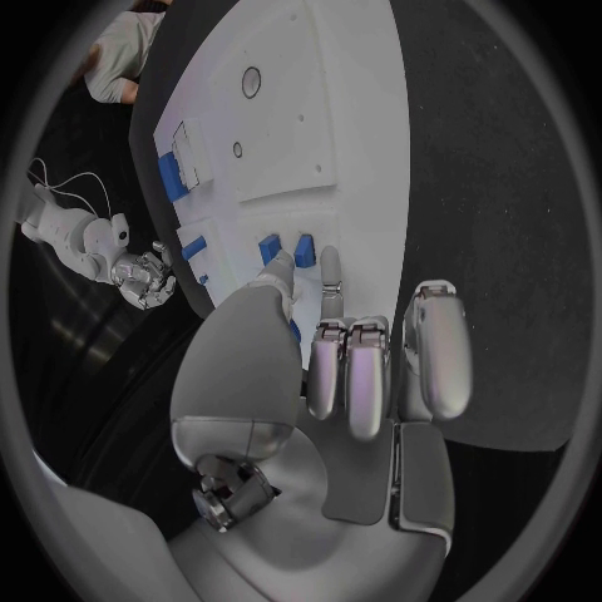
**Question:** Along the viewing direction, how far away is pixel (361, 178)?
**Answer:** 100 mm

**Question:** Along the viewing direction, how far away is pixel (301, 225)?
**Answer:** 136 mm

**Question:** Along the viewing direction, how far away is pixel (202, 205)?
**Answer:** 207 mm

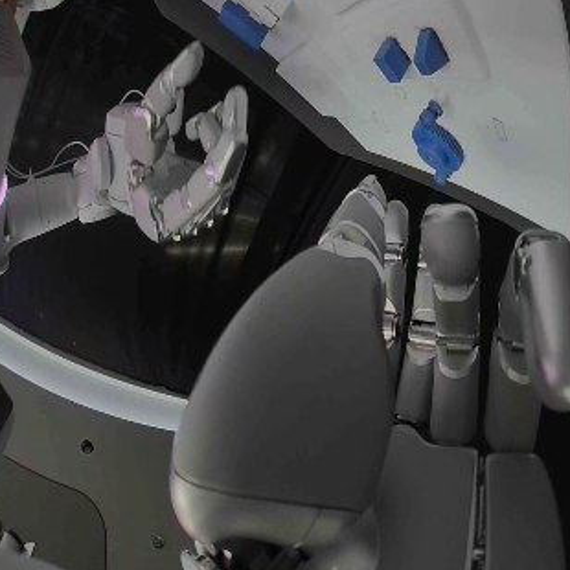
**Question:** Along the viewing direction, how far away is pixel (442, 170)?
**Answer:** 212 mm

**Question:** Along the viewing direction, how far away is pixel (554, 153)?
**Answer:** 87 mm

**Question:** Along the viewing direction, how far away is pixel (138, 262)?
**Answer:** 1008 mm

